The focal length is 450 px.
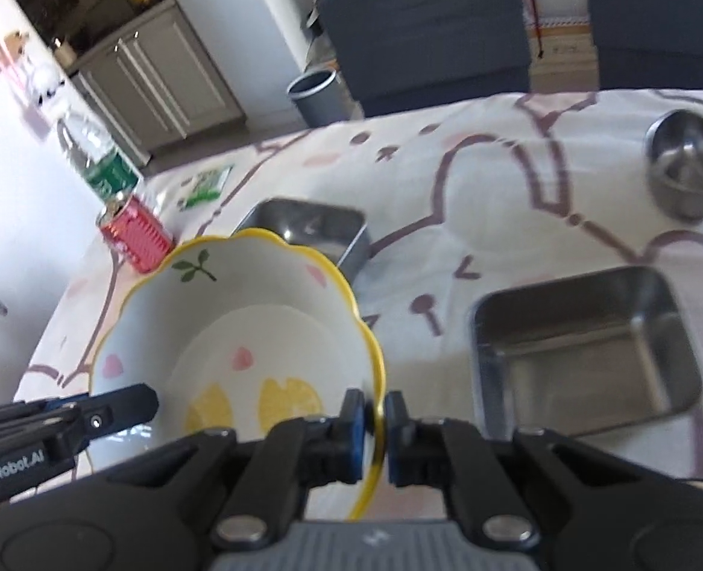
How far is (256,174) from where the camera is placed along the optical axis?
0.56 metres

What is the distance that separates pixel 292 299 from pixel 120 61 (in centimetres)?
263.6

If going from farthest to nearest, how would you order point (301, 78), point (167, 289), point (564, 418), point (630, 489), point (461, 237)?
1. point (301, 78)
2. point (461, 237)
3. point (564, 418)
4. point (167, 289)
5. point (630, 489)

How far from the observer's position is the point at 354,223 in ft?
1.24

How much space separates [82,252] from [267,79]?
1436 millimetres

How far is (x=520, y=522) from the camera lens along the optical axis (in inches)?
2.18

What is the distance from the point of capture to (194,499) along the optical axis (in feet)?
0.21

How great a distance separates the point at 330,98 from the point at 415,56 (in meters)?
1.20

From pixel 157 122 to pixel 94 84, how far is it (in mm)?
506

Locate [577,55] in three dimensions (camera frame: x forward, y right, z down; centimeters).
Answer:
(159.6, 97.1, -101.9)

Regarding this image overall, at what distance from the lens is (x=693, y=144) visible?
0.31 meters

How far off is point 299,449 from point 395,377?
9.40 inches

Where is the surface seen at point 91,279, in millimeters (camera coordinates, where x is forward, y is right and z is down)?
(583, -384, -11)

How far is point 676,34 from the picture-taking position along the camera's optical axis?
0.62 m

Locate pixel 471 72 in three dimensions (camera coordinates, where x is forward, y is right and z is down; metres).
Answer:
(0.800, 0.233, -0.427)

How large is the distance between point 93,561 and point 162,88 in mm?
2704

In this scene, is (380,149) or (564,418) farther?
(380,149)

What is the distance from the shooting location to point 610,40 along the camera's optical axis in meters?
0.71

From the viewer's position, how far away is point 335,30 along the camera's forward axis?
30.14 inches

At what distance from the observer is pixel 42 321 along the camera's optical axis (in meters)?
0.91

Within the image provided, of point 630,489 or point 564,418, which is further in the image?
point 564,418

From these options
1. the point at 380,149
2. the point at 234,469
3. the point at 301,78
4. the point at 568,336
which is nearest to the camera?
the point at 234,469

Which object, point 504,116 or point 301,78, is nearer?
point 504,116
